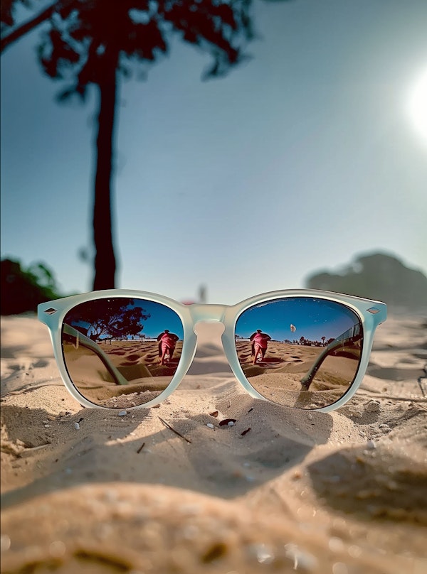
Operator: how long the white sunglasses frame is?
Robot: 13.6 centimetres.
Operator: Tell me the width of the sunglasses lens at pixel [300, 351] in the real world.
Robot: 5.0 centimetres.
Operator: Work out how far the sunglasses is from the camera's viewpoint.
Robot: 17.0 centimetres.
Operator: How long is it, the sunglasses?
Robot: 12.7 centimetres.
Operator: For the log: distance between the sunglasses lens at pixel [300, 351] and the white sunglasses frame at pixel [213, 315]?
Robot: 3.9 centimetres.
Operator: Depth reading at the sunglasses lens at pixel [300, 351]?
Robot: 16.5 centimetres.
